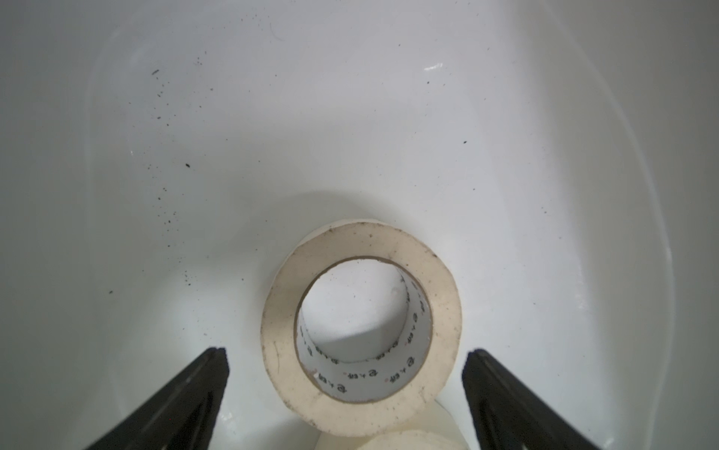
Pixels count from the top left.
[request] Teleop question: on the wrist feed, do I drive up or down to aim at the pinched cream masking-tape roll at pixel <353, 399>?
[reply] The answer is down.
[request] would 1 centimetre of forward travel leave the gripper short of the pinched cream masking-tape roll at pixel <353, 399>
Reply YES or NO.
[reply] YES.
